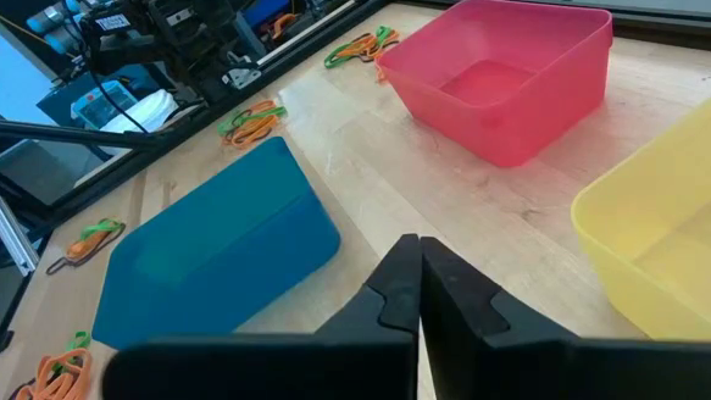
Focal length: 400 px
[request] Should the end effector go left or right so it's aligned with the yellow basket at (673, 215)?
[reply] right
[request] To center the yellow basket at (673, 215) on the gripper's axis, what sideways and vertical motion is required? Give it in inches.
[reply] 5.8 in to the right and 1.5 in down
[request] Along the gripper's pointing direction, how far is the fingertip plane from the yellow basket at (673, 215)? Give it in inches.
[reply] about 4.0 in
